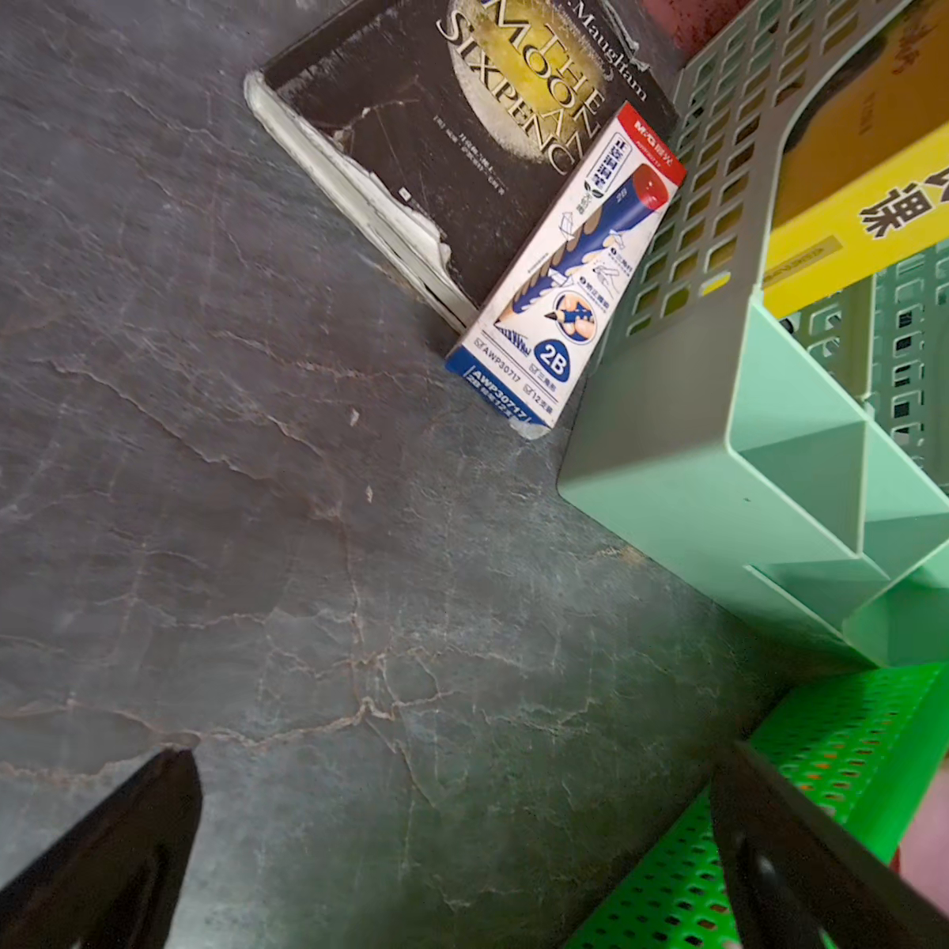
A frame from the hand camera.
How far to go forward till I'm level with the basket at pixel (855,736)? About 96 millimeters, forward only.
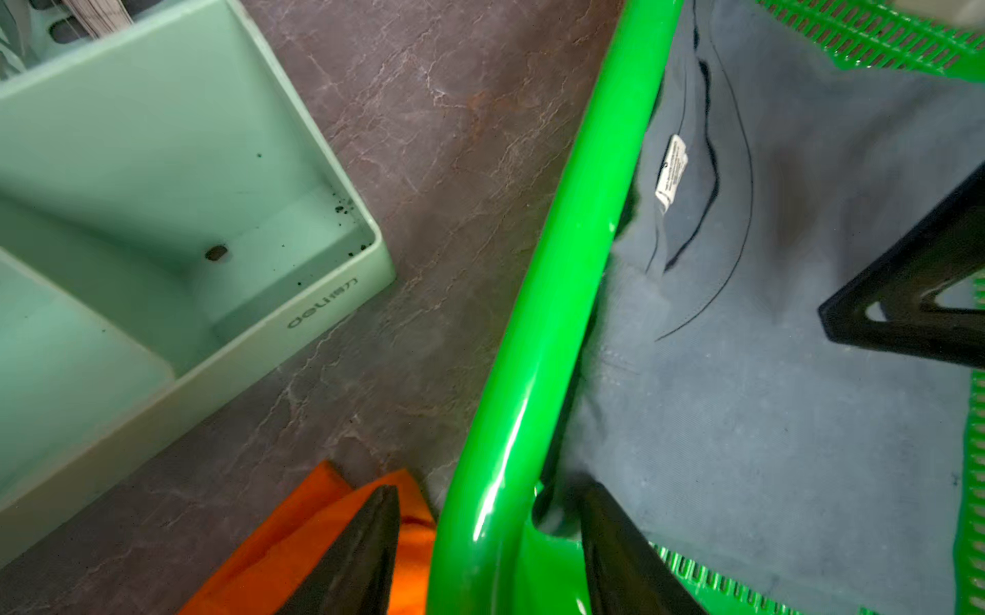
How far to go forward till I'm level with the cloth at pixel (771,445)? About 36 millimeters, forward only.
